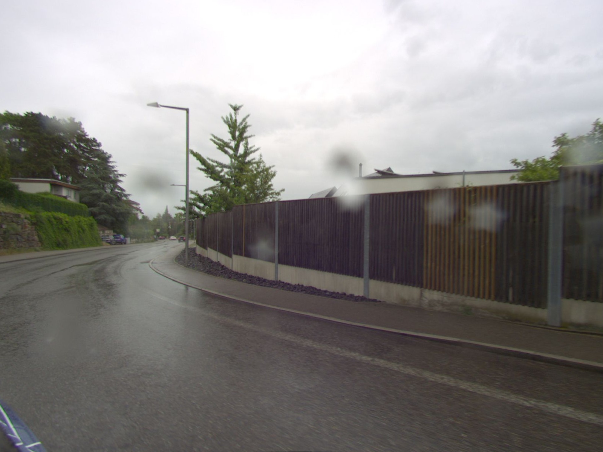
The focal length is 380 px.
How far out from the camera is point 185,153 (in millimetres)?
23198

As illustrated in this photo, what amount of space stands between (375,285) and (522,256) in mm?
3313

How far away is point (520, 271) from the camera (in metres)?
6.23

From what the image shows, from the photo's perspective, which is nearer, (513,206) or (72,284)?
(513,206)

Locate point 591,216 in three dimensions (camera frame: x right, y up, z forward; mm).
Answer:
(4268, 145, 5533)

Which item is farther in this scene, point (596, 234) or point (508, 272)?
point (508, 272)

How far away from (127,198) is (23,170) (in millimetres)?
15937

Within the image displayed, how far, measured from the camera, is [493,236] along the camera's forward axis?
260 inches

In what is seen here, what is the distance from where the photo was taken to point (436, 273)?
7.46 meters

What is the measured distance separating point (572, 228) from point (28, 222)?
3869cm

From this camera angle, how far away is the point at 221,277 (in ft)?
48.4

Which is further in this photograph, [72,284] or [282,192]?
[282,192]

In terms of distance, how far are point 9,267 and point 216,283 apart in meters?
16.1

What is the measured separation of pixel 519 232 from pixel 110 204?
69973 mm

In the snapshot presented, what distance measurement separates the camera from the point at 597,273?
216 inches

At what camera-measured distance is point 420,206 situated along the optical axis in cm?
779

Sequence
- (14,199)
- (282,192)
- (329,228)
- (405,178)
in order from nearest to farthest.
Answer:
(329,228)
(282,192)
(405,178)
(14,199)

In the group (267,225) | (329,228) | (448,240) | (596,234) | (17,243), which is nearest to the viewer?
(596,234)

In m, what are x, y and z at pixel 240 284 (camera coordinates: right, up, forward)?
(-2.02, -1.90, 12.44)

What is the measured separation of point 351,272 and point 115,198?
66.5m

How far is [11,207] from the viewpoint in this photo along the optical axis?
3241cm

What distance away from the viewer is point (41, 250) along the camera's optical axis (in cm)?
3301

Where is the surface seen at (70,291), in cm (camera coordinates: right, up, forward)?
(-699, -193, 1140)
